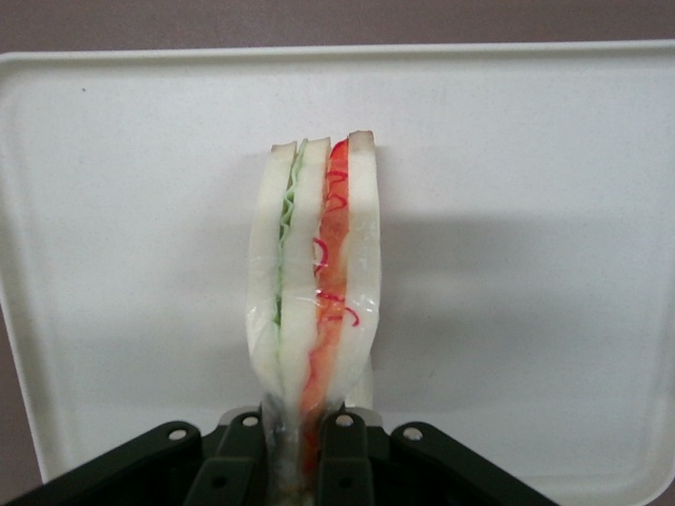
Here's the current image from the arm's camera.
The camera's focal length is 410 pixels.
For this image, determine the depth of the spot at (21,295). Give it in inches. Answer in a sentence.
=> In this image, the depth of the spot at (21,295) is roughly 8.8 inches.
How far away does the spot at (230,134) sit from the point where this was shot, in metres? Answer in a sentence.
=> In camera coordinates, the spot at (230,134) has a depth of 0.205 metres.
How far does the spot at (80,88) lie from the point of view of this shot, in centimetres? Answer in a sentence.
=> From the lens, the spot at (80,88) is about 19.9 centimetres away.
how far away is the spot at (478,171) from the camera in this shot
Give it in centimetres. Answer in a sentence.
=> From the viewpoint of this photo, the spot at (478,171) is 21.1 centimetres away.
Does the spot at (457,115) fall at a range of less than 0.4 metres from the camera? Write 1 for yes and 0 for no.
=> 1
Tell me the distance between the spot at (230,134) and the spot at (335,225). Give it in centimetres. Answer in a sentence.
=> As the crow flies, the spot at (230,134) to the spot at (335,225) is 9.7 centimetres.
